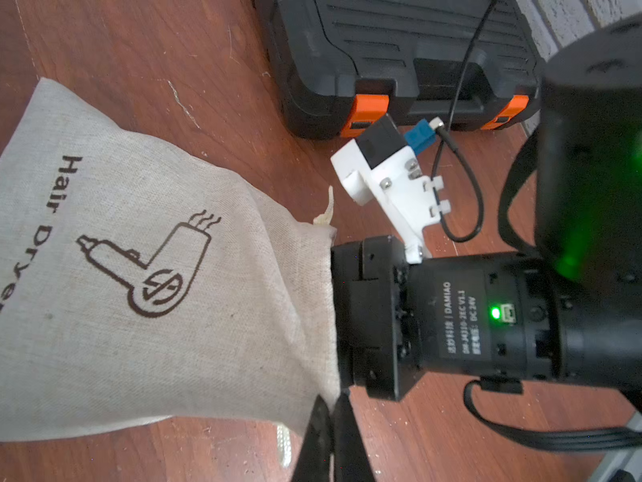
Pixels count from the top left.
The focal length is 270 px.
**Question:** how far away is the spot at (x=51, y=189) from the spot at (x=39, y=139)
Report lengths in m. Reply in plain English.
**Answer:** ~0.043 m

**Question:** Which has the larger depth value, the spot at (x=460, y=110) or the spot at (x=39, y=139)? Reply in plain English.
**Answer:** The farther one is the spot at (x=460, y=110).

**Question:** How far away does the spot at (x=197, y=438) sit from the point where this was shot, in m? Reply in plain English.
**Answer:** Its depth is about 0.204 m.

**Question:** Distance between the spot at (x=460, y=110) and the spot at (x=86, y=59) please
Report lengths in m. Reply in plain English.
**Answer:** Somewhere around 0.379 m.

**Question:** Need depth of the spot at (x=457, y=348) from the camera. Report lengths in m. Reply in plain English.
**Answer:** Roughly 0.111 m.

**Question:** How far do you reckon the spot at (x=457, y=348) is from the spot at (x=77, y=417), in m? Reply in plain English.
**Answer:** Roughly 0.212 m.

